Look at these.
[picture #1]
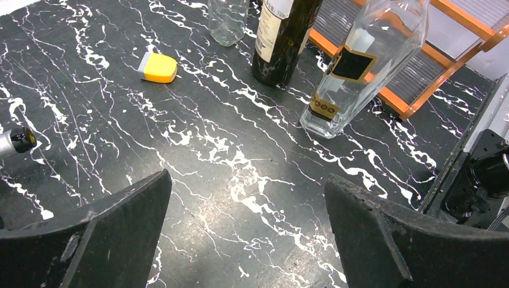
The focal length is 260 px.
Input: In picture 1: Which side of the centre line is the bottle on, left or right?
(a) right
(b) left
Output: a
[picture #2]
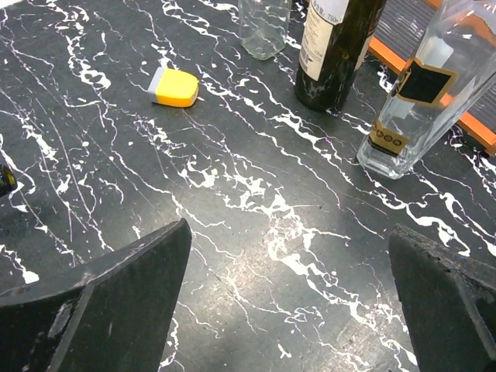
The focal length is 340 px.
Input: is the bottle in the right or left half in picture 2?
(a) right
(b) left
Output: a
